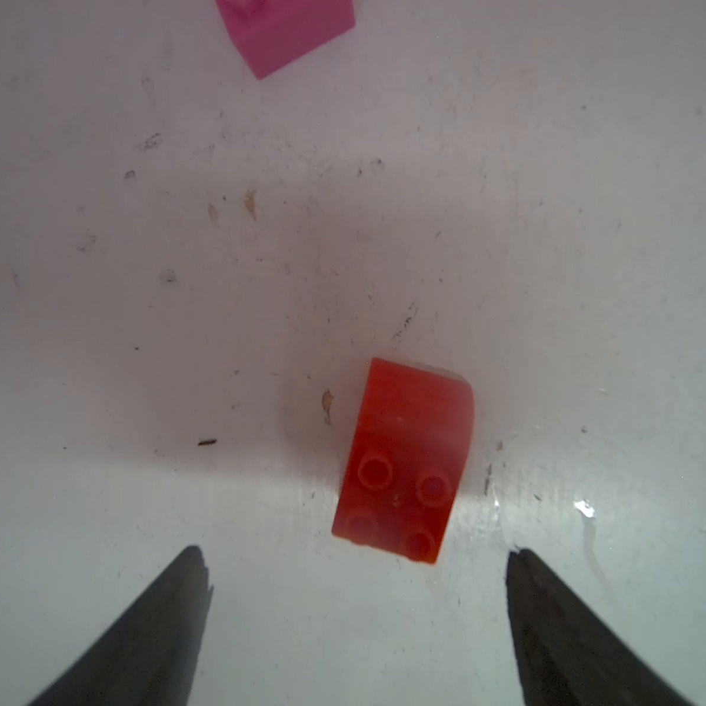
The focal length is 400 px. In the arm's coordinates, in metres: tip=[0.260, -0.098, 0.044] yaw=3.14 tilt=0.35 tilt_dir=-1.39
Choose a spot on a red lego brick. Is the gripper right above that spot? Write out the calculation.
Red lego brick: at (410, 447)
Going straight down, the gripper lands at: (354, 536)
Gap right in the picture ≈ 0.015 m
Gap up in the picture ≈ 0.024 m
Picture right, in the arm's axes = (cos(yaw), sin(yaw)) = (cos(3.14), sin(3.14)) = (-1.000, 0.002)
Picture up, in the arm's axes = (-sin(yaw), cos(yaw)) = (-0.002, -1.000)
Move = gap right × picture right + gap up × picture up = 0.015 × (-1.000, 0.002) + 0.024 × (-0.002, -1.000) = (-0.015, -0.024) m
Goal = tip + move = (0.260, -0.098) + (-0.015, -0.024) = (0.245, -0.122) m
Length of the move = √((-0.015)² + (-0.024)²) = 0.028 m
Lined up (within 0.02 m)? 0.028 ≥ 0.02, so no
